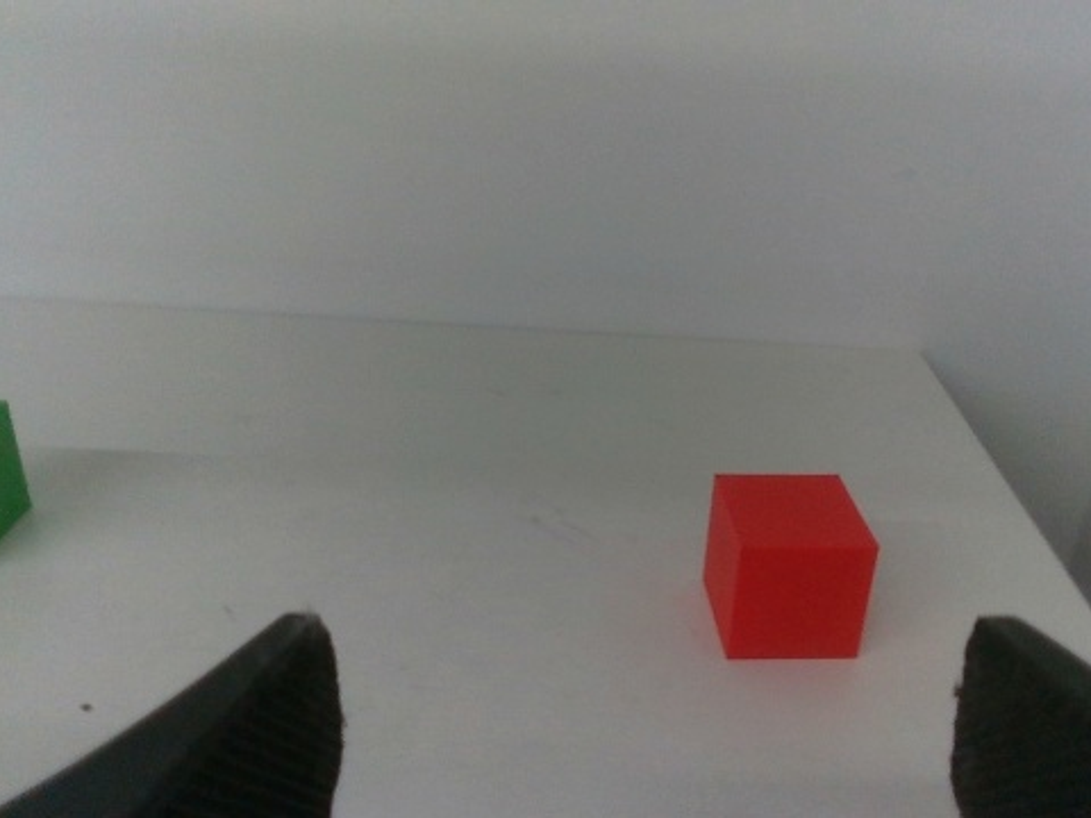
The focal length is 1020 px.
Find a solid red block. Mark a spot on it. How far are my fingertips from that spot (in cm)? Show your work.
Where the fingertips would meet: at (648, 691), depth ≈ 11.9 cm
Solid red block: at (789, 537), depth ≈ 35.6 cm
Ahead = object depth - fingertip depth = 35.6 - 11.9 = 23.7 cm
Right of the fingertips ≈ 6.4 cm
Down from the fingertips ≈ 1.1 cm
Straight-line distance = √(ahead² + right² + down²) = √(23.7² + 6.4² + 1.1²) = 24.6 cm
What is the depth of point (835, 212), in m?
0.63
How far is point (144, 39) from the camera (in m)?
0.58
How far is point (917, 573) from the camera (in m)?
0.43
